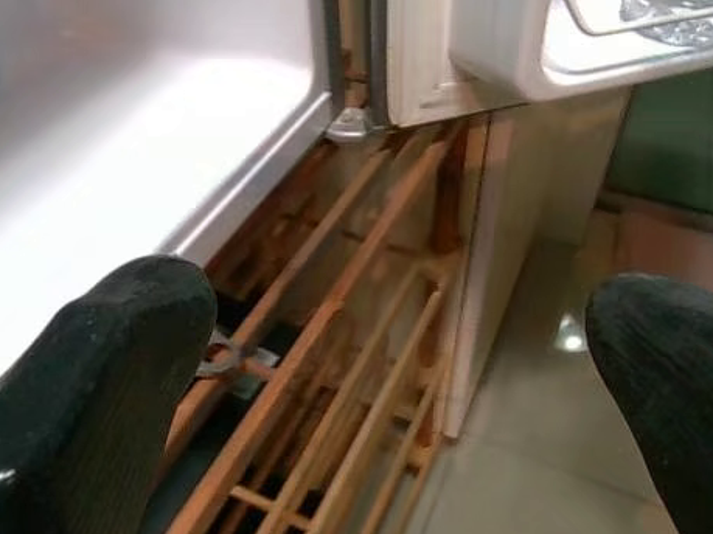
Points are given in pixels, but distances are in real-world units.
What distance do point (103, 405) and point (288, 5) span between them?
324 mm

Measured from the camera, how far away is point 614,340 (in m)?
0.094

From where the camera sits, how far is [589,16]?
1.030ft

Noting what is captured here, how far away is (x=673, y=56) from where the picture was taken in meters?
0.315

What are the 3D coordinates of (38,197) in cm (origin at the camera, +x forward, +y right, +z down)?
(30.9, -15.7, -3.4)

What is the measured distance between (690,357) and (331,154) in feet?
1.063

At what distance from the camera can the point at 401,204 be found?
1.194ft

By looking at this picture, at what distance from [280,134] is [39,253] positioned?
133 mm

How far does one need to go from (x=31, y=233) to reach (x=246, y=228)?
102mm

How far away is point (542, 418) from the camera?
0.967 metres

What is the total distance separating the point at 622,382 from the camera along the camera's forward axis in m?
0.093

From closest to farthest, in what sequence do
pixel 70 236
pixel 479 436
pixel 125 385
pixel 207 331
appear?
1. pixel 125 385
2. pixel 207 331
3. pixel 70 236
4. pixel 479 436

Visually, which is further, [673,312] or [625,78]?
[625,78]

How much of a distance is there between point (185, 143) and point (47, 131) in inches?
3.26

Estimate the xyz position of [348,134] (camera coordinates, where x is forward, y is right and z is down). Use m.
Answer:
(0.379, -0.004, -0.080)

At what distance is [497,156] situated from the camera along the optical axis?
1.741ft

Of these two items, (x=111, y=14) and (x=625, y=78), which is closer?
(x=625, y=78)

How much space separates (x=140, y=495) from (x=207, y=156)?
0.262 meters

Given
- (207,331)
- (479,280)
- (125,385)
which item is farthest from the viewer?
(479,280)

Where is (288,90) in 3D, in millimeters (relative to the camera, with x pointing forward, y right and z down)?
(359, -39, -101)

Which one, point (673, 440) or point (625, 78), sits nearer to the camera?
point (673, 440)

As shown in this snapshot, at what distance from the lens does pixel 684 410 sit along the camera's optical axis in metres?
0.078

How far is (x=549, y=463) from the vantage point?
0.924m
